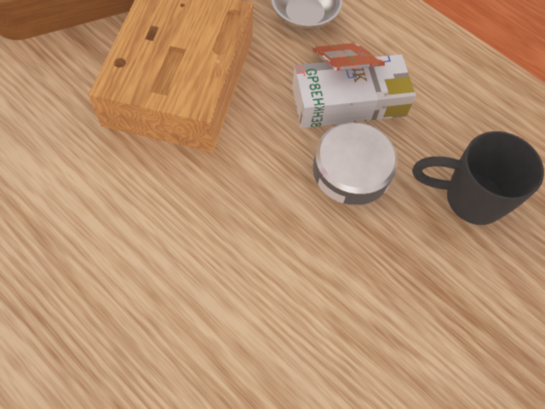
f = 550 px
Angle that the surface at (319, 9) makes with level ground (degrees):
1
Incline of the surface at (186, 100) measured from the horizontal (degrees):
0
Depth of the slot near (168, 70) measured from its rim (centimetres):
0.8
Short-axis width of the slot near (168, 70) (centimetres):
1.8
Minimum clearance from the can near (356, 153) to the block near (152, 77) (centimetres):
10.7
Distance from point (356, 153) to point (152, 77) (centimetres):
22.3
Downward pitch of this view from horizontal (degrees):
64
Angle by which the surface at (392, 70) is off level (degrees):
0
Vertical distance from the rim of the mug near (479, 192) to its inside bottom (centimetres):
6.9
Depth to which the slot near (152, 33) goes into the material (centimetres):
1.7
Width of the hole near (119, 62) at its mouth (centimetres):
1.3
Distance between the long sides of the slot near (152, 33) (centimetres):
1.0
